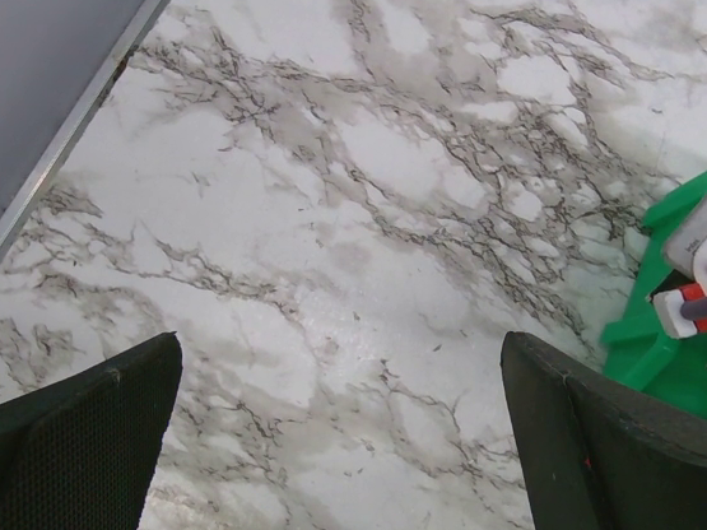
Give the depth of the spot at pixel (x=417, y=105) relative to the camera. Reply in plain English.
About 39.2 centimeters.

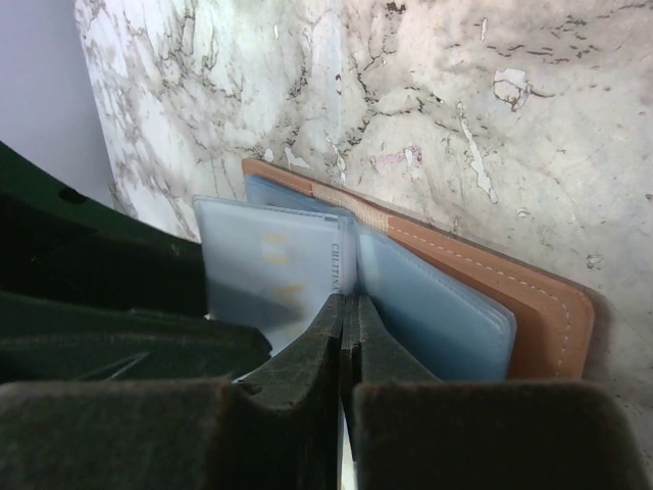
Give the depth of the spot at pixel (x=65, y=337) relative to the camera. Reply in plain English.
About 13.0 centimeters.

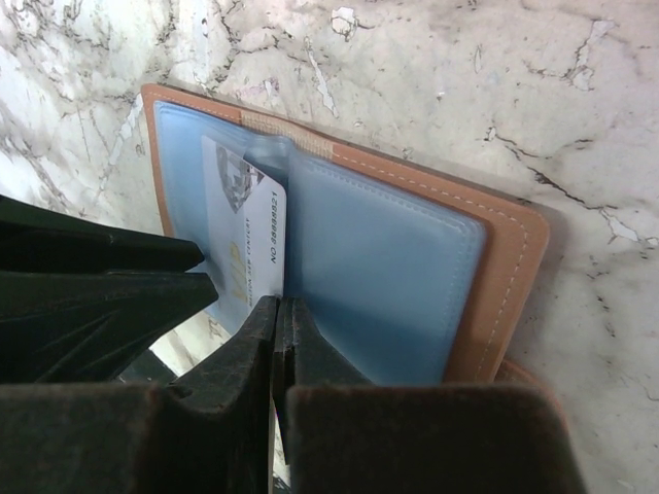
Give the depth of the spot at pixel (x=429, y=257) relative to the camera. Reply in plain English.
About 11.2 centimeters.

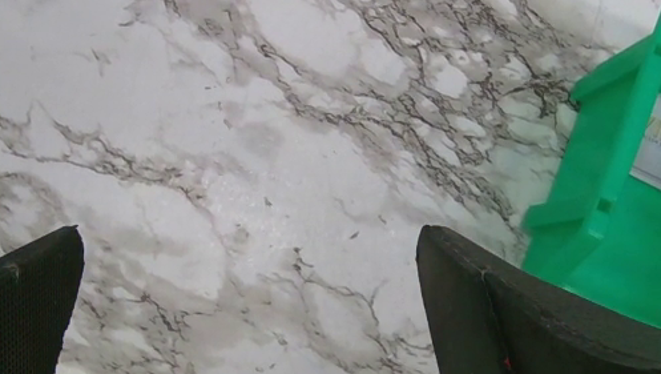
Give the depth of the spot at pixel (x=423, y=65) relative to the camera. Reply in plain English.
About 37.4 centimeters.

